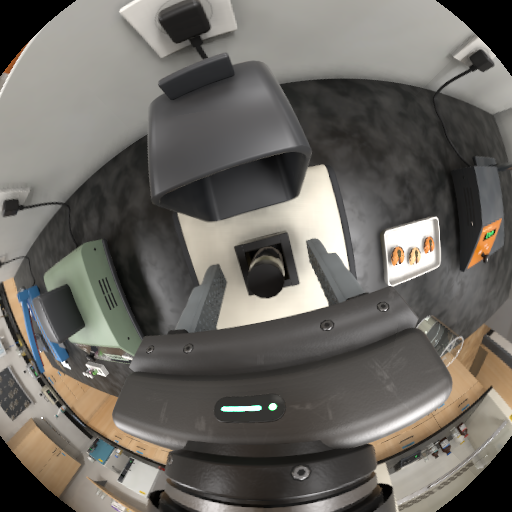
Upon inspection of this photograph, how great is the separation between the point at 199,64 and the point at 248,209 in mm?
122

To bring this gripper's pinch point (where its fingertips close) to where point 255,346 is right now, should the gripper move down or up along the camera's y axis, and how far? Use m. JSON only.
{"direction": "down", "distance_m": 0.024}

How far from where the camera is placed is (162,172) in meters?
0.077

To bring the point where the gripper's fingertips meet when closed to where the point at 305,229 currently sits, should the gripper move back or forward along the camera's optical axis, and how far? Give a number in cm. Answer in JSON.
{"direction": "forward", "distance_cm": 2.5}

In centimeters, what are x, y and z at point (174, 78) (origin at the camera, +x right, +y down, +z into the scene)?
(-4.2, -9.1, 5.9)

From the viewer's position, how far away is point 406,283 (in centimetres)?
24.9

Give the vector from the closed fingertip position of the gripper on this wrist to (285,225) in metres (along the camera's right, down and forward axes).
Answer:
(0.022, -0.035, 0.026)

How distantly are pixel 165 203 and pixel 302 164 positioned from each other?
77 millimetres

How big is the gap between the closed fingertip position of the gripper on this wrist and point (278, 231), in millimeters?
43

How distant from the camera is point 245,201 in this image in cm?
16.3

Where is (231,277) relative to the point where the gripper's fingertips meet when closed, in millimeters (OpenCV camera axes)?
(-32, 17, 42)

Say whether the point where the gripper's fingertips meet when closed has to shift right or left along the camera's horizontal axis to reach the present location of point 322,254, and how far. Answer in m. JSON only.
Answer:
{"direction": "right", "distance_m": 0.036}

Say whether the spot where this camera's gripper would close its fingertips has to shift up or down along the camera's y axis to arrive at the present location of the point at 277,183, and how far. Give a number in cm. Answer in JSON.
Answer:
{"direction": "up", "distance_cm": 7.0}

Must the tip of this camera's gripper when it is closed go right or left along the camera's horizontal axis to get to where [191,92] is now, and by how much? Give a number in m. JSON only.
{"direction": "left", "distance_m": 0.043}

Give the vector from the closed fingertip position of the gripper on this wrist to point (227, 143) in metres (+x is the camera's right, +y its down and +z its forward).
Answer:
(-0.019, -0.054, -0.081)

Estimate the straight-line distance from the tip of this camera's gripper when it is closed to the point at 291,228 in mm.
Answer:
49

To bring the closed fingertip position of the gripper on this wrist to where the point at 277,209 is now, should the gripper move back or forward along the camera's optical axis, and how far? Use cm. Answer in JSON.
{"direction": "forward", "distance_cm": 2.4}

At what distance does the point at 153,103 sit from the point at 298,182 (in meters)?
0.111

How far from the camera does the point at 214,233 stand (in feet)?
0.613

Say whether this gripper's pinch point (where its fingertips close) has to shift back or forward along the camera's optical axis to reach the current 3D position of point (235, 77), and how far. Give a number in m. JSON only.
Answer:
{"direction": "back", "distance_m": 0.083}
